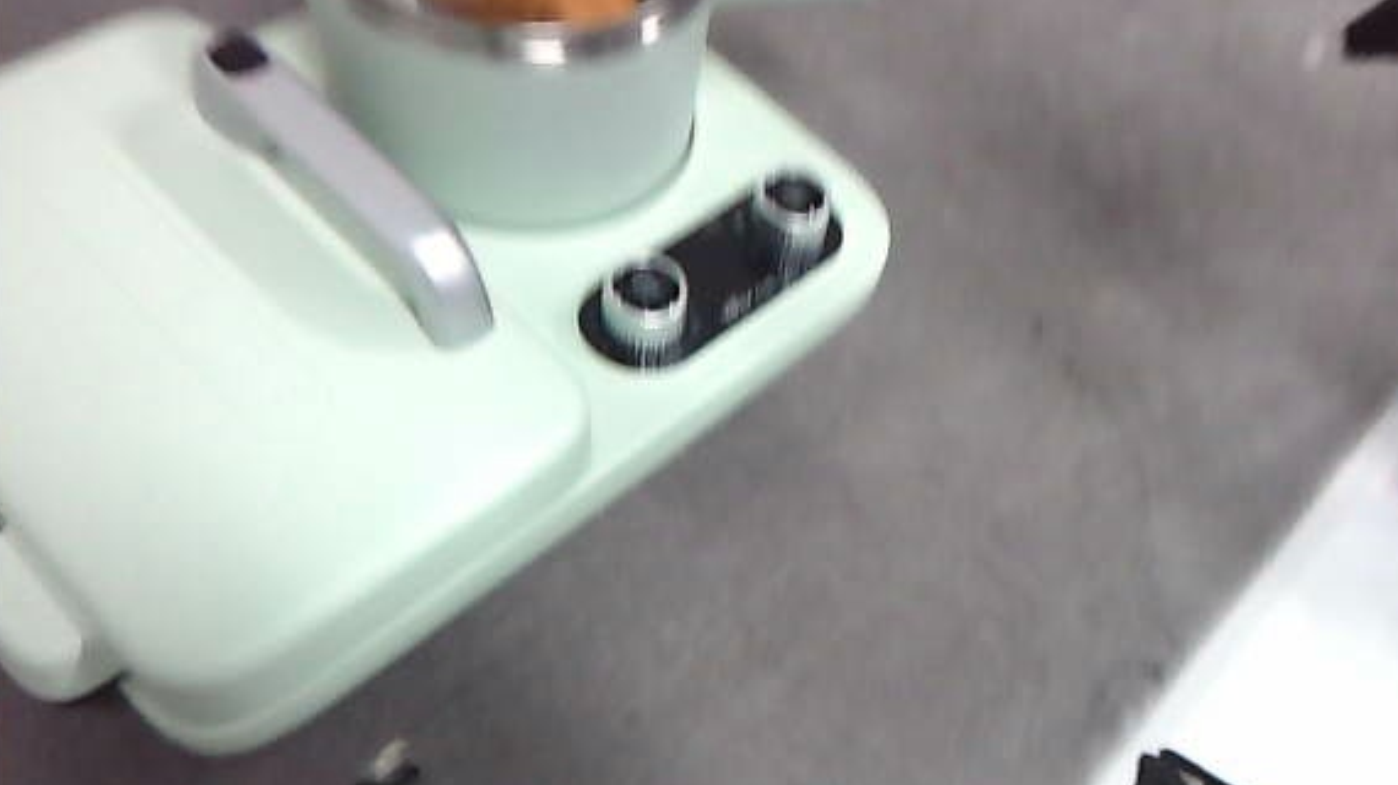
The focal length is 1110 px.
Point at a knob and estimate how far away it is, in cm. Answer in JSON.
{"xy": [646, 295], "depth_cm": 42.9}
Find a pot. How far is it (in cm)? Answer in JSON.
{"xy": [526, 123], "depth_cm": 40.2}
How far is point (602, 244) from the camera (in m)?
0.458
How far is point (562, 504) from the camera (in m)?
0.400
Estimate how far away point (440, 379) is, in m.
0.374
